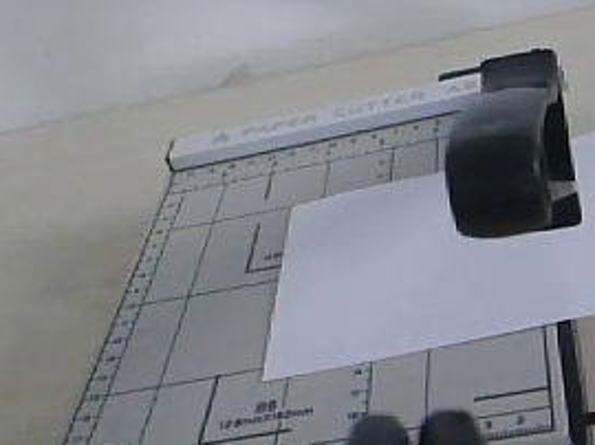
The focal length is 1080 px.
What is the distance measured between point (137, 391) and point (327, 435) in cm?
8.5

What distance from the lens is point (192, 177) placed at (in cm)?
51.8

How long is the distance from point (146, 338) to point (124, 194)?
20.4 centimetres

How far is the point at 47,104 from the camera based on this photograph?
71.7cm

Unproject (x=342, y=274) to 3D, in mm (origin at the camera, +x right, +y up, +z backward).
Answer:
(17, -20, -419)

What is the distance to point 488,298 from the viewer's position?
0.379 meters

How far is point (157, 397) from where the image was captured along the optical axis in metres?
0.399

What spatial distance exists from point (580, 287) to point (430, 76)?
0.886 feet

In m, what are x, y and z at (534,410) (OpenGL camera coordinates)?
(0.073, -0.058, -0.331)

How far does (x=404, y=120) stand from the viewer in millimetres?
496

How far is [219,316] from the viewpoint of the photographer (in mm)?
426

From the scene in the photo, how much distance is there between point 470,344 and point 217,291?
0.117 metres

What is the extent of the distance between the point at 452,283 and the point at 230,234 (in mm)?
115

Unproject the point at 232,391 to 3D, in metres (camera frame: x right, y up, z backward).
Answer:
(-0.022, -0.059, -0.388)

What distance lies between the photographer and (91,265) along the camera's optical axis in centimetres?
57.0

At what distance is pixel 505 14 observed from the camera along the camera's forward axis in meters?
0.627

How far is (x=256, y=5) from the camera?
25.51 inches
